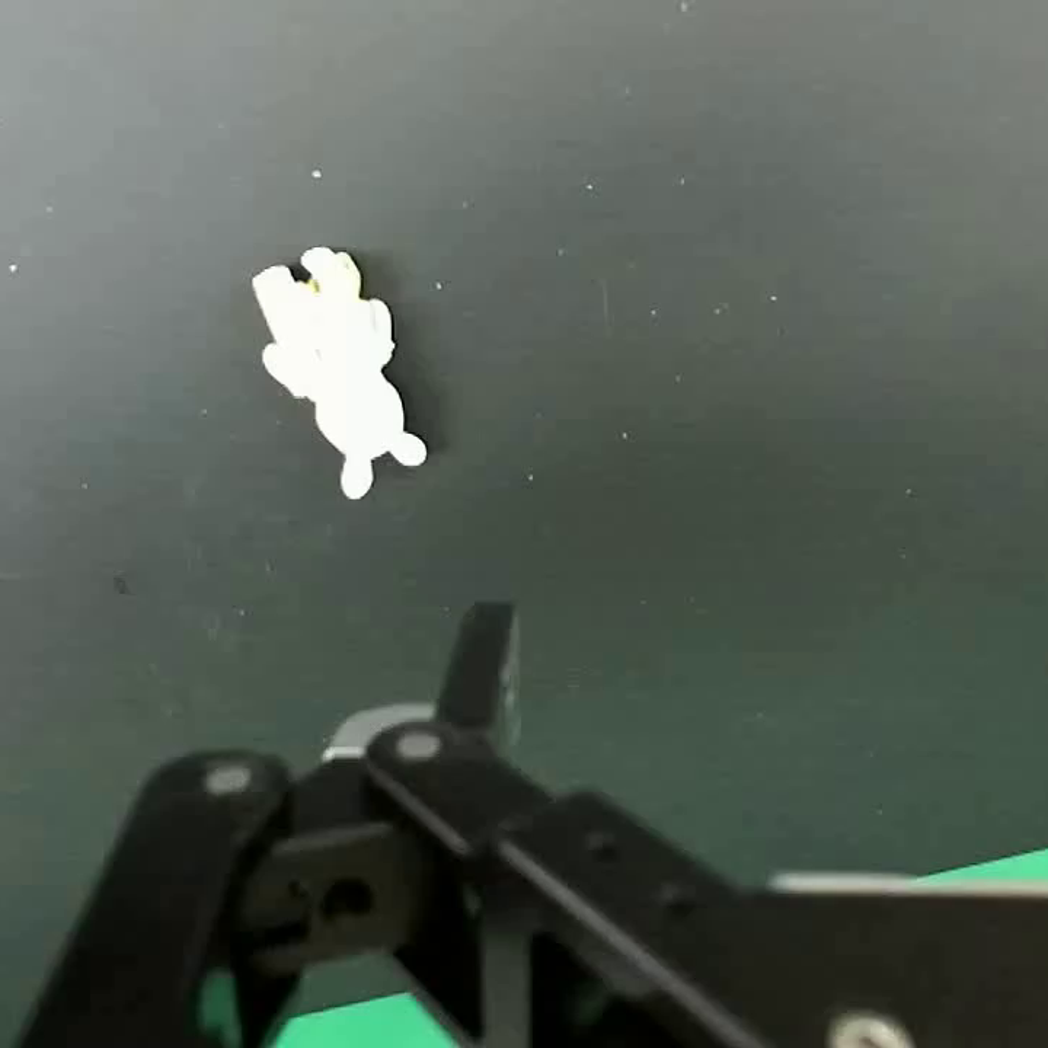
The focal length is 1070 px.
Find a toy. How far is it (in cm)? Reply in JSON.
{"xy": [334, 329], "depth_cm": 40.5}
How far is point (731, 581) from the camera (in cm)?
52.2
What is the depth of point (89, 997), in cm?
8.0
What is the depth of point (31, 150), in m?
0.38
